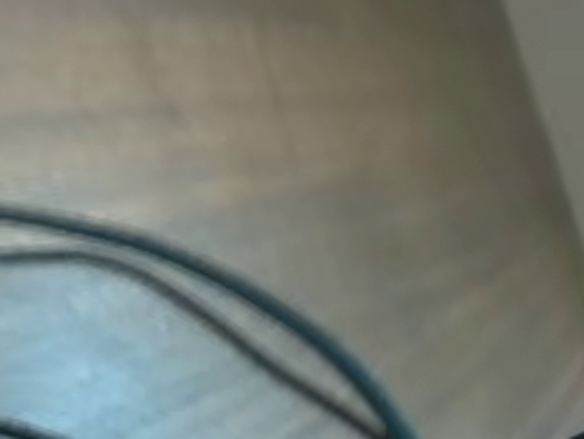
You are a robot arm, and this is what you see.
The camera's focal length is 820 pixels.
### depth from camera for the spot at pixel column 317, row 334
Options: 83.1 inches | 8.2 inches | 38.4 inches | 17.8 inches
17.8 inches

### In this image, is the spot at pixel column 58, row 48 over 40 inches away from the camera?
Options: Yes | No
No

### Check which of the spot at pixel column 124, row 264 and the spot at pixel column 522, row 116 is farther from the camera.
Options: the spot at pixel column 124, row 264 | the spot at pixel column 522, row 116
the spot at pixel column 522, row 116

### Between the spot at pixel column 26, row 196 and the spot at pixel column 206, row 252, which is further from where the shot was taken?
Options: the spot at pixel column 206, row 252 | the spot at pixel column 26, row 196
the spot at pixel column 206, row 252

